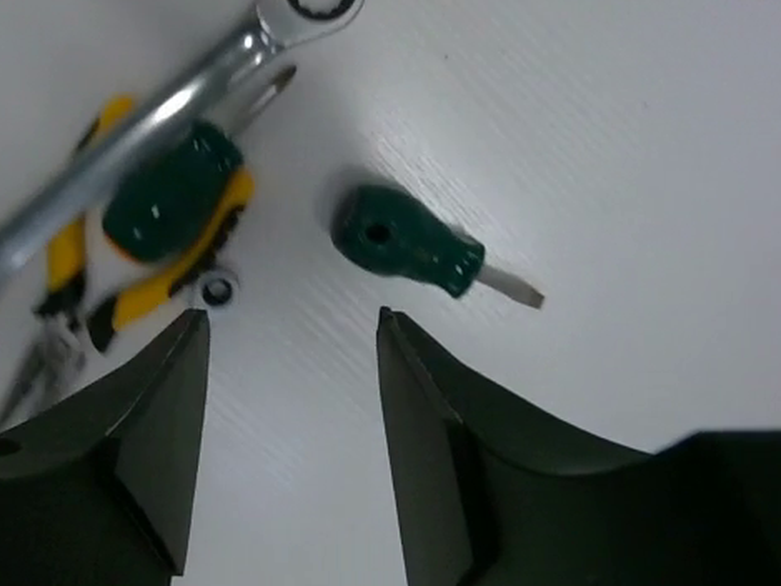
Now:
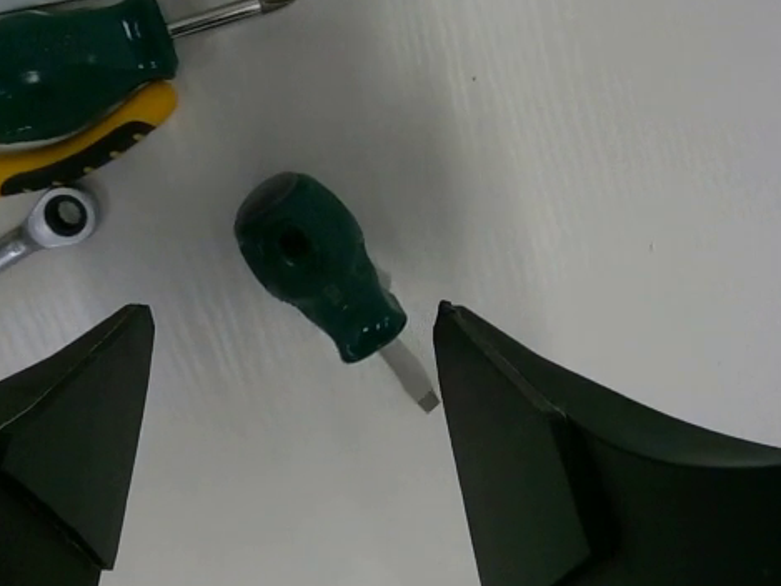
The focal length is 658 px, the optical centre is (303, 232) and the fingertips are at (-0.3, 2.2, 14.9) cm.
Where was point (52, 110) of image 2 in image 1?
[177, 225]
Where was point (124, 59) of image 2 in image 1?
[207, 169]
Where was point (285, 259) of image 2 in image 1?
[377, 246]
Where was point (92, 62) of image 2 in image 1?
[189, 181]
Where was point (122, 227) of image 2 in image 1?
[257, 282]
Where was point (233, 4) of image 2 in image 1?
[258, 96]
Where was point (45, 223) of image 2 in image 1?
[206, 303]
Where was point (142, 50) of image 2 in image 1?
[216, 157]
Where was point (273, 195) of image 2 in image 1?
[348, 207]
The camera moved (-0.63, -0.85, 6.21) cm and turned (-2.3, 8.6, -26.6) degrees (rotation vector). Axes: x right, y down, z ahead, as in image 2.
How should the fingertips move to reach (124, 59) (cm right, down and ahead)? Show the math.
Same point in image 1: (207, 169)
Lens distortion: small, but the shift is too small to rely on once the turn is undone
Estimated depth ≈ 17.3 cm
Right of the camera = (x - centre x) · depth / focal length = (124 - 303) · 17.3 / 658 = -4.7 cm
Down from the camera = (y - centre y) · depth / focal length = (59 - 232) · 17.3 / 658 = -4.5 cm
From the fingertips = (right, down, depth) - fingertips = (-4.7, -4.5, 17.3) - (-0.3, 2.2, 14.9) = (-4.4, -6.7, 2.4) cm
Would closing now pinch that exact spot? no
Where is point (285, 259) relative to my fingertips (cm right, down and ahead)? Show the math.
Same point in image 1: (377, 246)
Lens distortion: small
Without the rotation = (377, 246) rotated by (2.3, -8.6, 26.6) degrees = (273, 229)
Disparity in y = 229 - 259 = -30 px
Pixels from centre = 229 - 232 = -3 px
Depth = (focal length · move down - pixels from centre · move ahead) / disparity = (658 · (-0.85) - (-3) · 6.21) / (-30) = (-559.3 - (-18.63)) / (-30) = -540.67 / (-30) = 18.0 cm
Right of the camera = (x - centre x) · depth / focal length = (285 - 303) · 18.0 / 658 = -0.5 cm
Down from the camera = (y - centre y) · depth / focal length = (259 - 232) · 18.0 / 658 = 0.7 cm
From the fingertips = (right, down, depth) - fingertips = (-0.5, 0.7, 18.0) - (-0.3, 2.2, 14.9) = (-0.2, -1.5, 3.1) cm
Would closing now pinch that exact spot? no
